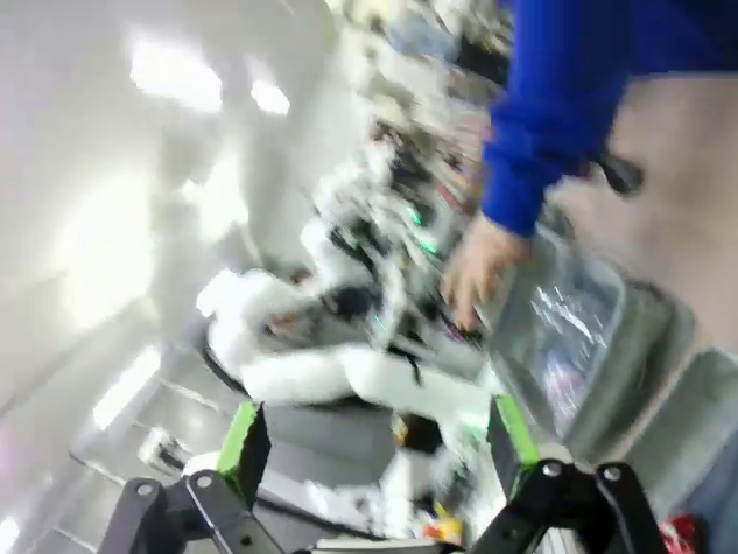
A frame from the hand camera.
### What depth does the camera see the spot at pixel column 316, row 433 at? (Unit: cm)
about 366.7 centimeters

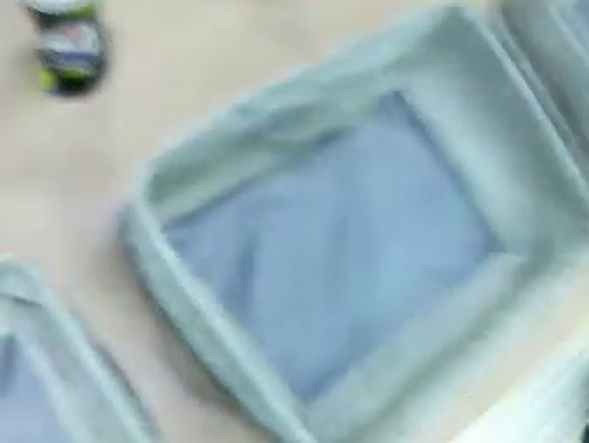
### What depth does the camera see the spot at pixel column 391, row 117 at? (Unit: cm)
about 51.1 centimeters

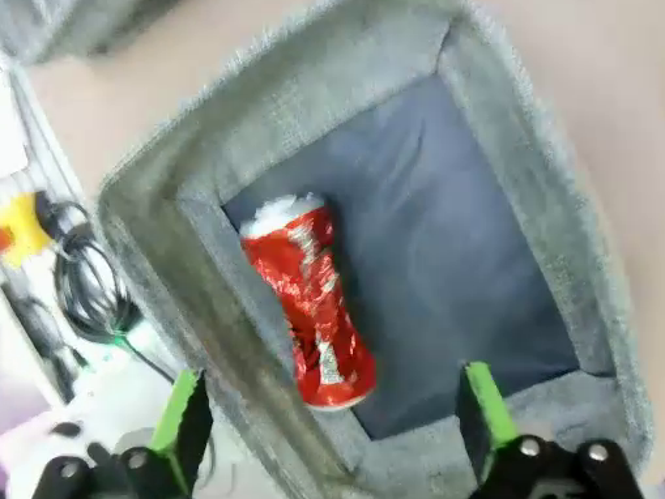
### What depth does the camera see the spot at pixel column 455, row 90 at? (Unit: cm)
about 23.4 centimeters

